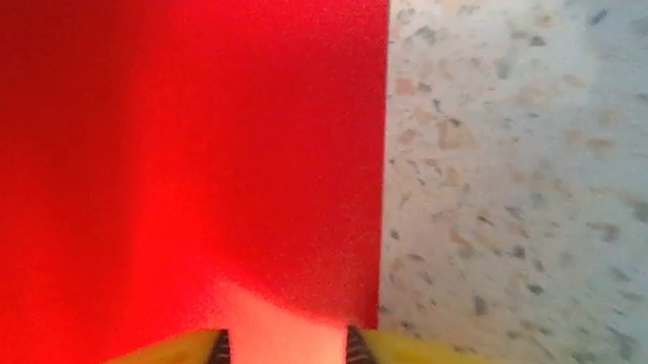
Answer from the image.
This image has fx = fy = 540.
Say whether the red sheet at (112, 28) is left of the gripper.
yes
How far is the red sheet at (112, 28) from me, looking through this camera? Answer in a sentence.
Seen from the camera, the red sheet at (112, 28) lies at a depth of 98 mm.
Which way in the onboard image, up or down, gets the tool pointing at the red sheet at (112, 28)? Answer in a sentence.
Pointing the TCP at the red sheet at (112, 28) means moving it in the image up.
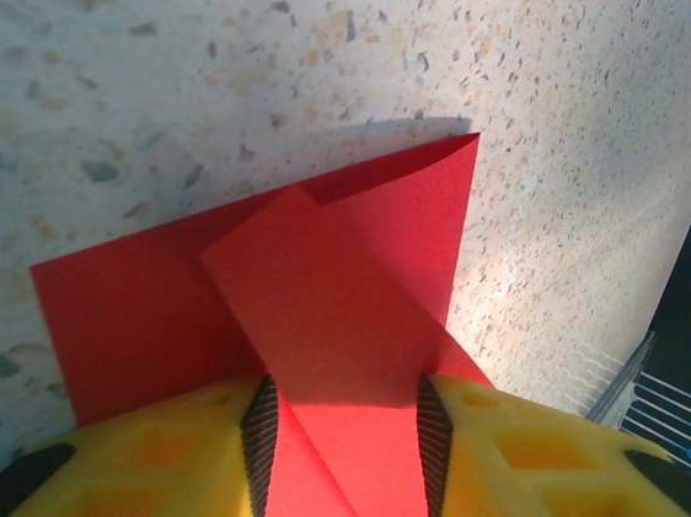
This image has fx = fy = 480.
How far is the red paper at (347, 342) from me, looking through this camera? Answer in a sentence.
Seen from the camera, the red paper at (347, 342) lies at a depth of 91 mm.
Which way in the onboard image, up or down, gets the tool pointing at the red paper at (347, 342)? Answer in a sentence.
Pointing the TCP at the red paper at (347, 342) means moving it in the image up.
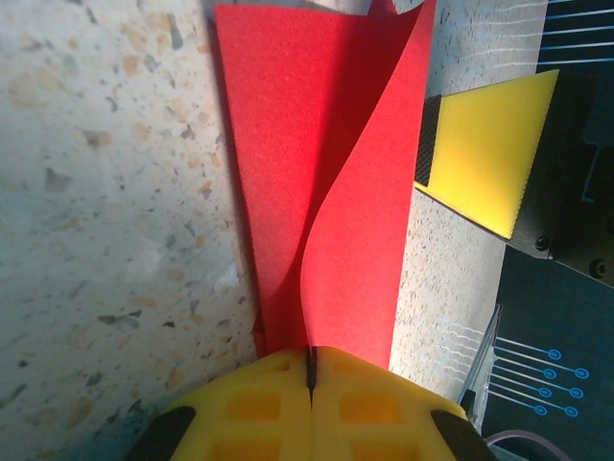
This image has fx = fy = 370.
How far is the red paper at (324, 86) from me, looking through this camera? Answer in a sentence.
Seen from the camera, the red paper at (324, 86) lies at a depth of 82 mm.
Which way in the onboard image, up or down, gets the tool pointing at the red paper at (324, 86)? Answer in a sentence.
Pointing the TCP at the red paper at (324, 86) means moving it in the image up.
